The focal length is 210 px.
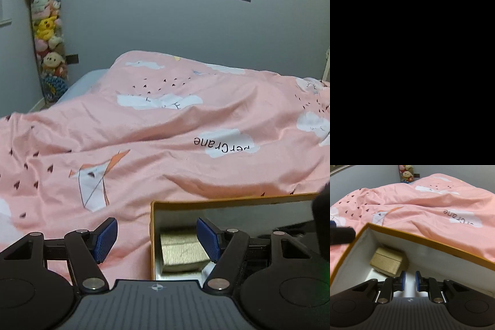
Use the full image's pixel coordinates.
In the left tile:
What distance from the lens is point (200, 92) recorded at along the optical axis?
55.9 centimetres

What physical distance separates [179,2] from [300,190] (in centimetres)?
169.9

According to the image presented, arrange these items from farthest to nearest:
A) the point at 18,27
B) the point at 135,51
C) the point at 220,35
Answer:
1. the point at 220,35
2. the point at 18,27
3. the point at 135,51

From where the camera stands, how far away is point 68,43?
155.8 centimetres

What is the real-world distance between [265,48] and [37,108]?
2.131 m

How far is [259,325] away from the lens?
0.131ft

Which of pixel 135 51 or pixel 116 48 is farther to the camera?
pixel 116 48

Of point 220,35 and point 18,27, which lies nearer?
point 18,27

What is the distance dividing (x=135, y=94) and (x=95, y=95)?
0.588 ft

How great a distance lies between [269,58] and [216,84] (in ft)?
4.916

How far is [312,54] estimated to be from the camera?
1.448m

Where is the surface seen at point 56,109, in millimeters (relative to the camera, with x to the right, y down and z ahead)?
(-243, -128, 421)

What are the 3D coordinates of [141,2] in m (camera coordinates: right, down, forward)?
(-0.173, -1.327, 1.349)

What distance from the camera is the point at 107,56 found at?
1679mm

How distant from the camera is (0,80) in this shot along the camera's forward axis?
3.556 feet

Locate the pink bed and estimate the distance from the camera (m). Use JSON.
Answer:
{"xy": [156, 140], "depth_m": 0.439}

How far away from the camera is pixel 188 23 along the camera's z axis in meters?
1.477

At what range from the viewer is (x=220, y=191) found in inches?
13.72
